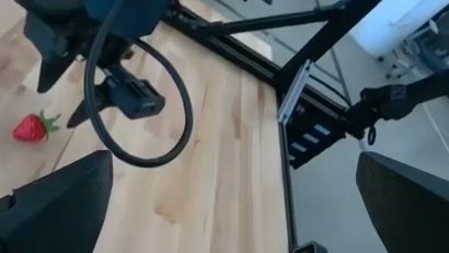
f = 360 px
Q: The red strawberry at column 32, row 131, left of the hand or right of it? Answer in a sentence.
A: To bring the tool in line with the red strawberry at column 32, row 131, nudge it left.
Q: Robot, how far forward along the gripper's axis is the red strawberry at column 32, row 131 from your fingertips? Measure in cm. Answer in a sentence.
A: The gripper's remaining advance to be level with the red strawberry at column 32, row 131 is 27.4 cm.
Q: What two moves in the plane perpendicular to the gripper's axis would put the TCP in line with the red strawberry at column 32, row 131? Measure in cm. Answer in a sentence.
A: Aligning the claw with the red strawberry at column 32, row 131 in the end effector's frame takes 21.0 cm to the left and 11.3 cm down.
